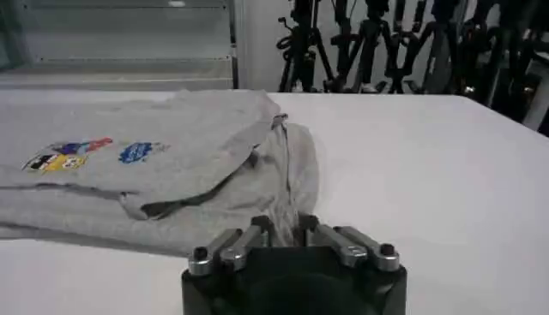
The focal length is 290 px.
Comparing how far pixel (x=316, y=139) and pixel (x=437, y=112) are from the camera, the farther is pixel (x=437, y=112).
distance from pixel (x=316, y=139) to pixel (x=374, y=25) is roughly 84.9 cm
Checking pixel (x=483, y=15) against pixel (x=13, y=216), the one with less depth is pixel (x=13, y=216).
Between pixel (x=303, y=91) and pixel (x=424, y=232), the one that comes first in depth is pixel (x=424, y=232).
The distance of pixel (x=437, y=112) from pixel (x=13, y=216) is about 58.0 cm.
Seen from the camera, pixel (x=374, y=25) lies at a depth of 103.6 cm.
